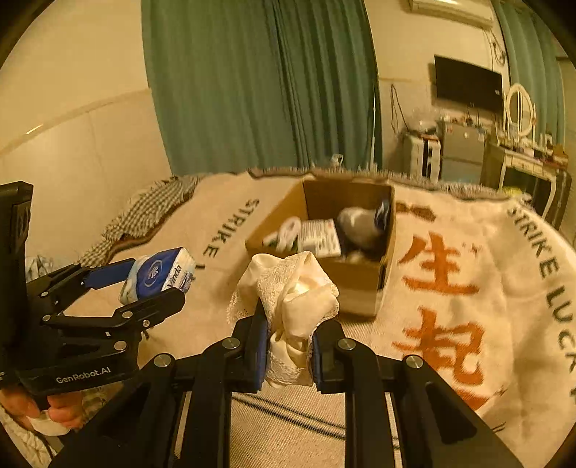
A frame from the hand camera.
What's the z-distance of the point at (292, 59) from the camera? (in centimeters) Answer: 176.6 centimeters
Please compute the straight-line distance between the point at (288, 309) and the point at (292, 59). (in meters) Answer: 2.454 meters
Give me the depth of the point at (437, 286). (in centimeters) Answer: 30.2 centimeters
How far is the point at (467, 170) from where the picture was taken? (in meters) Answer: 1.349 meters
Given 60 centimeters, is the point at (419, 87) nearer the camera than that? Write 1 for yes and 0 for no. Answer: 0
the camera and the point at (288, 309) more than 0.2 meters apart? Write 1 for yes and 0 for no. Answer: 0
